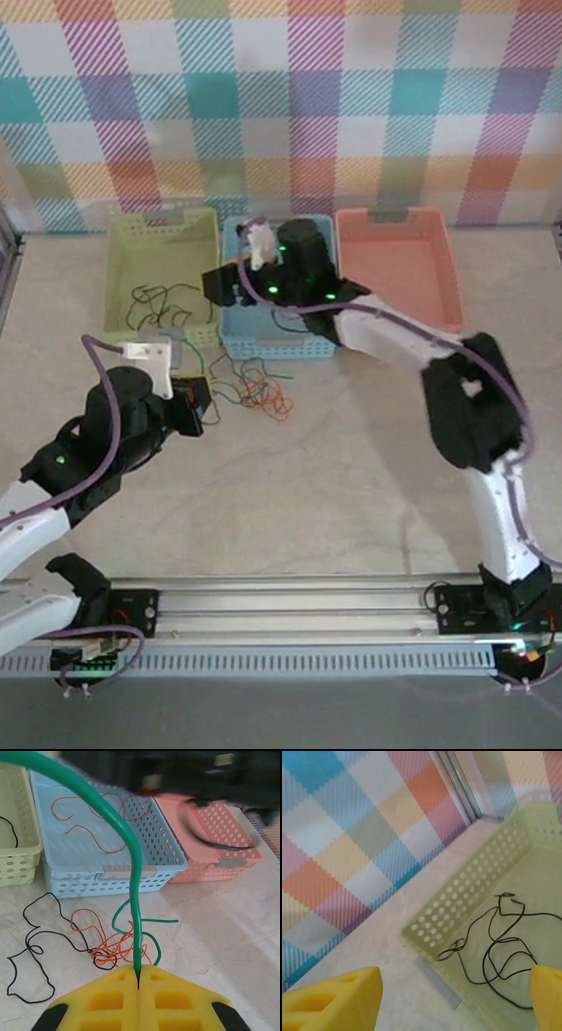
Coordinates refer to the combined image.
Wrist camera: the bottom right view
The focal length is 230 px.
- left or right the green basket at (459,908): right
